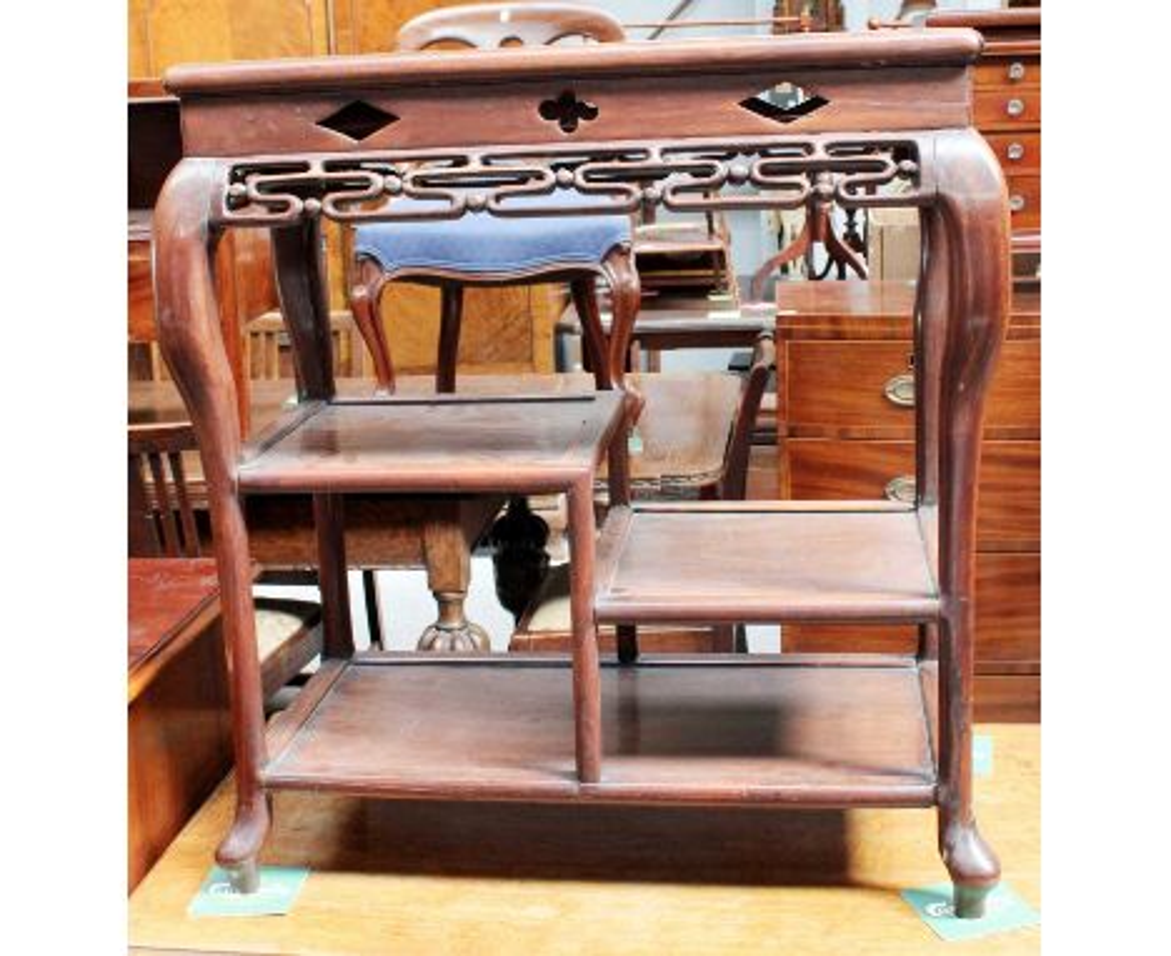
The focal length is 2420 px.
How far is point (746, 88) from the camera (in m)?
2.15
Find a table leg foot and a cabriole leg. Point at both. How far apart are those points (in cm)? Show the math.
Table leg foot: at (969, 869), depth ≈ 224.8 cm
Cabriole leg: at (221, 461), depth ≈ 225.6 cm
Gap in the image plane ≈ 79.1 cm
Depth gap = 225.6 - 224.8 = 0.8 cm
Straight-line distance = sqrt(gap in the image plane^2 + depth gap^2) = sqrt(79.1^2 + 0.8^2) = 79.1 cm
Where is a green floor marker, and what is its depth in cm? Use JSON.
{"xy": [964, 929], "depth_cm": 227.7}
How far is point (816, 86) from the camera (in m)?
2.14
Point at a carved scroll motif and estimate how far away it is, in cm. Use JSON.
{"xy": [584, 176], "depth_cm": 218.9}
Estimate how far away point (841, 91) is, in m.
2.14
